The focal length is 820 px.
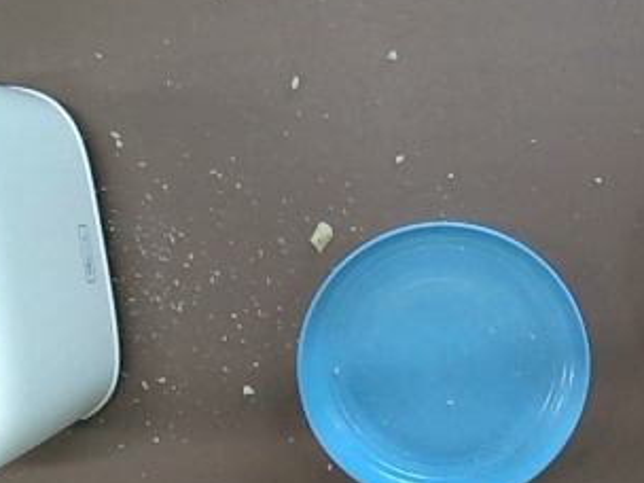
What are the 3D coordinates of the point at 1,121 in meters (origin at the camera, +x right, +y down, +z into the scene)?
(-0.177, -0.066, 0.483)

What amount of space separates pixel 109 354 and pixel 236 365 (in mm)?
85

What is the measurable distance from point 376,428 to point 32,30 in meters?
0.36

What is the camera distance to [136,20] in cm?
58.0

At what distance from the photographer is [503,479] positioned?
54.9 centimetres

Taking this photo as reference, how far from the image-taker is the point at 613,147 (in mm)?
542

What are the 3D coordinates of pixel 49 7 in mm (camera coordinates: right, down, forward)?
(-182, -157, 587)

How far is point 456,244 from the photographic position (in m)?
0.55

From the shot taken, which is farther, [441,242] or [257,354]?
[257,354]

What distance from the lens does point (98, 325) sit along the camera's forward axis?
0.56 meters

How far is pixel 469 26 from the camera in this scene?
0.55 metres

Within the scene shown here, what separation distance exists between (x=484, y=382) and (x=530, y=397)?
0.03 metres

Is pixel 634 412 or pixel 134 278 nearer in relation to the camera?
pixel 634 412

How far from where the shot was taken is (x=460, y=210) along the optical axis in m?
0.56

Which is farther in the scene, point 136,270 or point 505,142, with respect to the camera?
point 136,270

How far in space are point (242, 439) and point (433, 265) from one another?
0.607ft

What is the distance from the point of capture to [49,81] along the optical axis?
59.0cm

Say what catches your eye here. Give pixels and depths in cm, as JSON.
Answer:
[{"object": "white toaster", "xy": [24, 255], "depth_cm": 47.4}, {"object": "blue plate", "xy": [443, 365], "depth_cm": 56.2}]
